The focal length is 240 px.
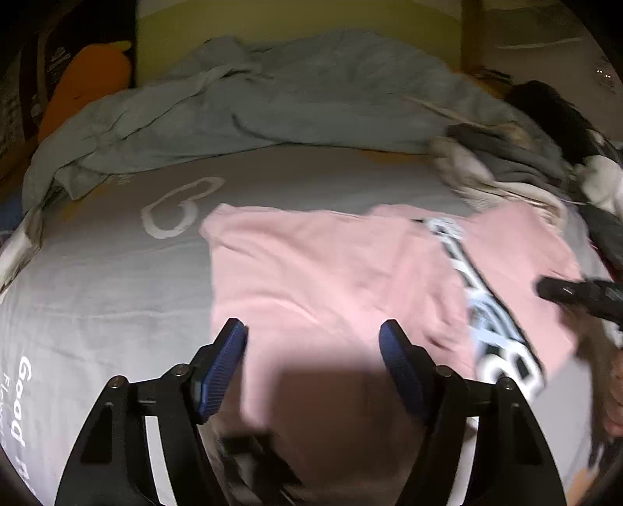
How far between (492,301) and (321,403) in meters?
0.14

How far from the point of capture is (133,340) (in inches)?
4.93

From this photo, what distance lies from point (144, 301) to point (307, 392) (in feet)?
0.46

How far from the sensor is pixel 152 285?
0.16 m

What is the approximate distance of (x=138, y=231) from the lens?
22.8 centimetres

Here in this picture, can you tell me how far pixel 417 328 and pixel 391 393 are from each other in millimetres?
36

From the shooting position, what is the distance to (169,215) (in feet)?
0.81

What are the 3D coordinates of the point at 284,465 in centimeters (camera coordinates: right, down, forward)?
(-1.2, 9.2, 7.8)

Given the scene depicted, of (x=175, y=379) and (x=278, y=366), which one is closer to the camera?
(x=175, y=379)

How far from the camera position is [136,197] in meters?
0.29

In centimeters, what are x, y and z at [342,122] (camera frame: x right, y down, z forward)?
(5.2, -22.6, 34.4)

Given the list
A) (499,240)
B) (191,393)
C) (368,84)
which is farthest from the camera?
(368,84)

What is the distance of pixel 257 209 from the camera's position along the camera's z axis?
0.16m

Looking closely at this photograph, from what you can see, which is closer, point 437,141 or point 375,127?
point 437,141

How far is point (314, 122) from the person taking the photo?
0.35 metres

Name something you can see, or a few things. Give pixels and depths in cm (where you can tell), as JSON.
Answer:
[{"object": "orange cushion", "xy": [85, 86]}, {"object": "pink T-shirt", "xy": [323, 269], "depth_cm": 12.7}, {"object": "grey bed sheet", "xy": [97, 280]}, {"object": "crumpled grey-blue blanket", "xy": [292, 97], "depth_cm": 33.9}]

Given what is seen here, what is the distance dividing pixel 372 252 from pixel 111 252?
0.870 feet

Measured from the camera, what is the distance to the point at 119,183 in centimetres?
33.5
